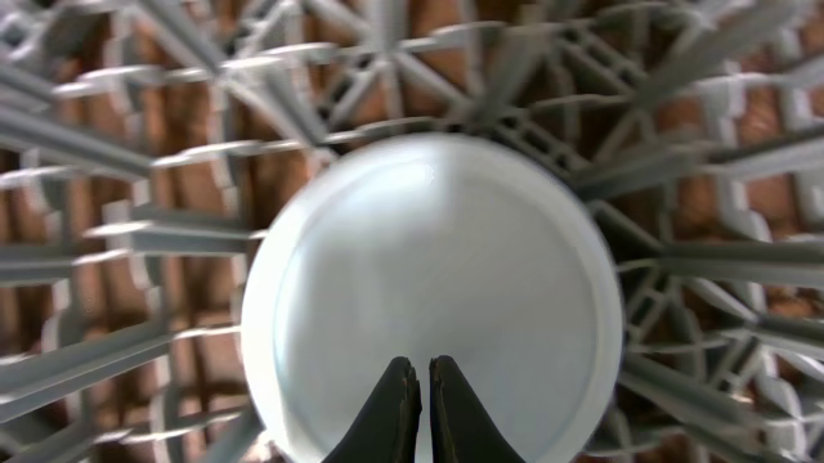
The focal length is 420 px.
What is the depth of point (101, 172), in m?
0.19
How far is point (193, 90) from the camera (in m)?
0.20
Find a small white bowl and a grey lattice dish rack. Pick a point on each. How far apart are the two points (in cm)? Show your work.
Small white bowl: at (433, 255), depth ~ 10.5 cm
Grey lattice dish rack: at (744, 412), depth ~ 10.9 cm
Offset across the image ~ 9.2 cm
Depth offset = 10.9 - 10.5 = 0.4 cm
Distance = sqrt(offset across the image**2 + depth offset**2) = sqrt(9.2**2 + 0.4**2) = 9.2 cm
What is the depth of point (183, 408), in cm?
18.7
